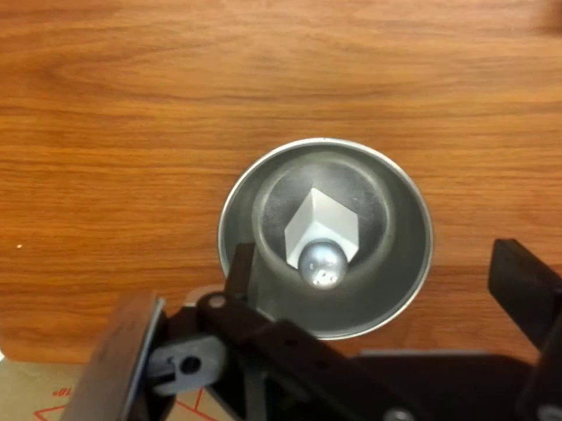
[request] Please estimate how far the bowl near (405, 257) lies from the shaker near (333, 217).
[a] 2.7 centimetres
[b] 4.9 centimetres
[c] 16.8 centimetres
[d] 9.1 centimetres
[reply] b
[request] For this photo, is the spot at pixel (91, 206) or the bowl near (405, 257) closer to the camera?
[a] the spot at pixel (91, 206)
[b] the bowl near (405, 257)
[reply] b
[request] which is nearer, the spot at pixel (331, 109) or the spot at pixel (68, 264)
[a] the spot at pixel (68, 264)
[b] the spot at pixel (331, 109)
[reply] b
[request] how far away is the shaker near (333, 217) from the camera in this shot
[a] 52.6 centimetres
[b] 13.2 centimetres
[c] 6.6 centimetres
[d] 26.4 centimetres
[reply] d
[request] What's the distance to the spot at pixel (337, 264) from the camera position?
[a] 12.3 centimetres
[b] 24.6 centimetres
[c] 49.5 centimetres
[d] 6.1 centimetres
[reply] b
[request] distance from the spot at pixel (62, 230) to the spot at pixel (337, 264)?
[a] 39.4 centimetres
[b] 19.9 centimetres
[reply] b
